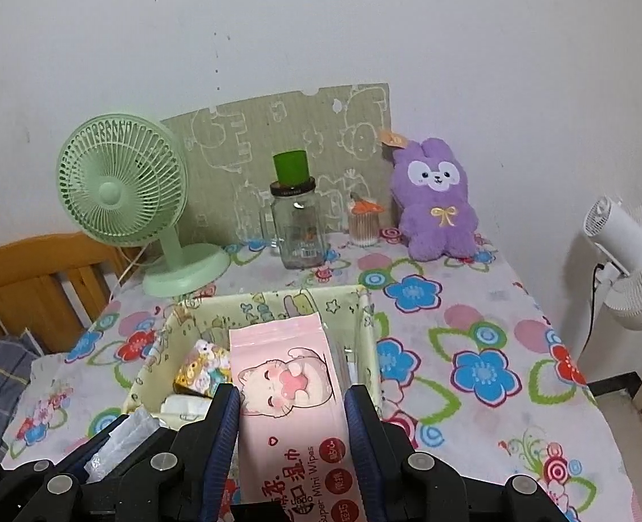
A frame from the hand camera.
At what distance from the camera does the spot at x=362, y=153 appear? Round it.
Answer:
about 64 centimetres
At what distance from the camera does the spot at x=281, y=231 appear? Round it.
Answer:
about 55 centimetres
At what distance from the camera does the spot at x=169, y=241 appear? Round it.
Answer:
about 58 centimetres
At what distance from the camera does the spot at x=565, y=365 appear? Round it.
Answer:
about 32 centimetres
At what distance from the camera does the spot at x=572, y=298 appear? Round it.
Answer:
about 76 centimetres
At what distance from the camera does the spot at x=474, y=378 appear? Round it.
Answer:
about 33 centimetres
